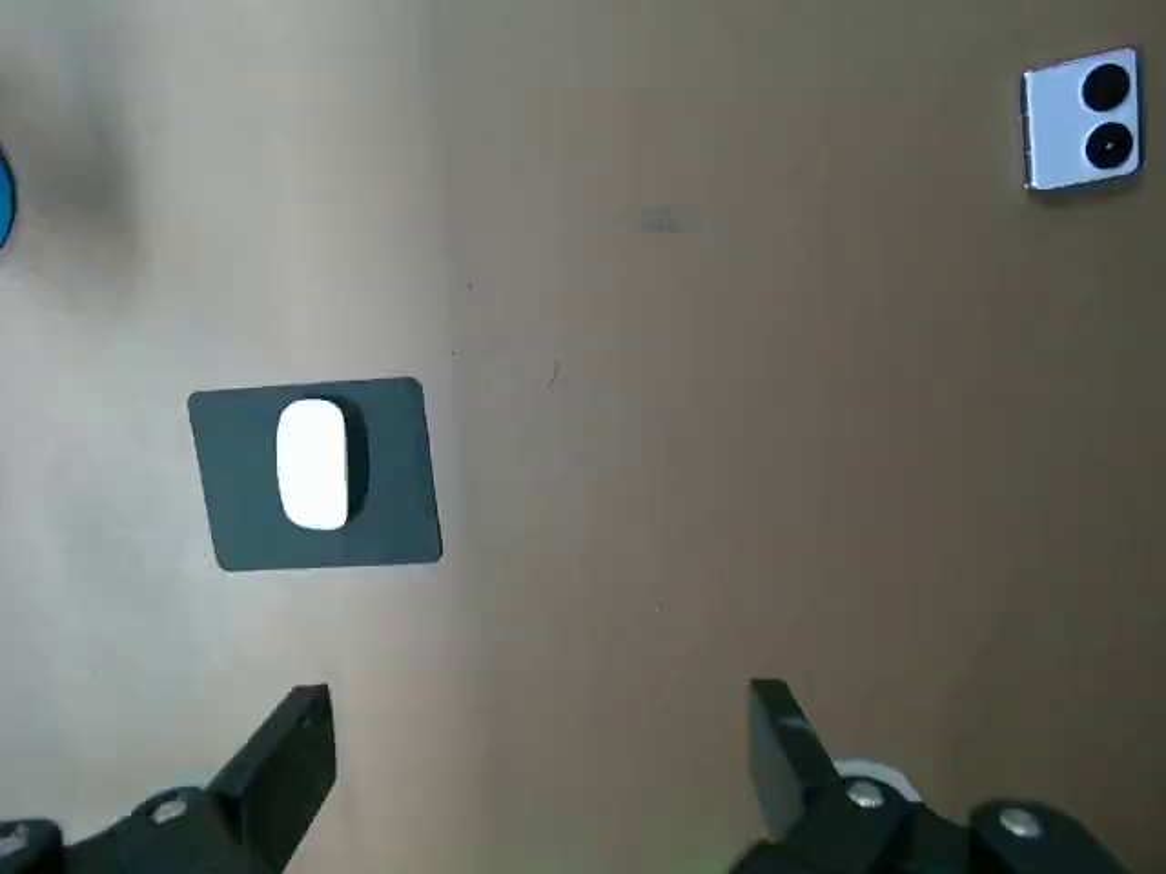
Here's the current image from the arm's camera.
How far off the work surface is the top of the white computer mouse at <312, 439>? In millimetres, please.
19 millimetres.
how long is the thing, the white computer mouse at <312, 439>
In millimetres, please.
108 millimetres.
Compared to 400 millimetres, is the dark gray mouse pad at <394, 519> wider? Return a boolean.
False
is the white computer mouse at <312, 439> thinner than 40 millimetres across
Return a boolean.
False
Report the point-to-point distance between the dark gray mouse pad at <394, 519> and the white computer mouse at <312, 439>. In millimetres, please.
96 millimetres.
